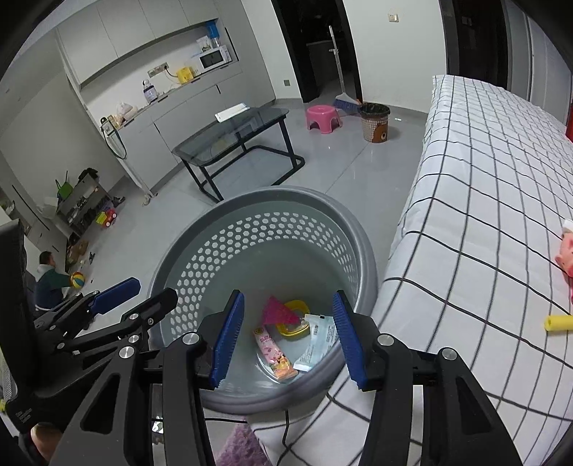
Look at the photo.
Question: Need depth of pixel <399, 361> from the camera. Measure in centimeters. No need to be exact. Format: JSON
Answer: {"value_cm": 6}

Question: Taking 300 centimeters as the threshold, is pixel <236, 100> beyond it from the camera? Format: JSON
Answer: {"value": false}

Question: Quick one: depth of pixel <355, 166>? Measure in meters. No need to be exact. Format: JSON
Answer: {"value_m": 1.43}

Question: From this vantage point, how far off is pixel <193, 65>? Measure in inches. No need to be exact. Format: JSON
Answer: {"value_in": 71}

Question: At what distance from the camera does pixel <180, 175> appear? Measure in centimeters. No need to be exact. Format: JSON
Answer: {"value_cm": 207}

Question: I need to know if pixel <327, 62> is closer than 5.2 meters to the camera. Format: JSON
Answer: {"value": true}

